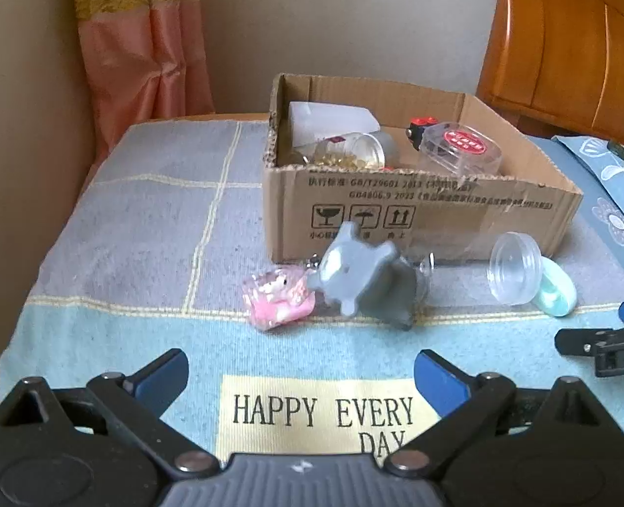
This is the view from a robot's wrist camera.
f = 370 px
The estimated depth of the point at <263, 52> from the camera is 83 cm.
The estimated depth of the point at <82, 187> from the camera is 61 cm.
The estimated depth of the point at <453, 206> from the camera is 23 cm.
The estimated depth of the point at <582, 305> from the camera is 25 cm.
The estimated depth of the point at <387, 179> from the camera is 22 cm.
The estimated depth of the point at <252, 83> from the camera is 89 cm.
